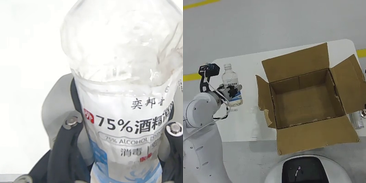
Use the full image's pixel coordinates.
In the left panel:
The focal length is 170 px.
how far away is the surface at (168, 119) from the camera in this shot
0.089 meters

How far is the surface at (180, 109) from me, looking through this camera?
0.096 meters

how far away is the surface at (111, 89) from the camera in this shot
0.072 meters

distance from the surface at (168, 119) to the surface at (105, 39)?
0.058 meters

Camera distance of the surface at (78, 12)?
0.075 meters

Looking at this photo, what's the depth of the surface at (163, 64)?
0.068 meters

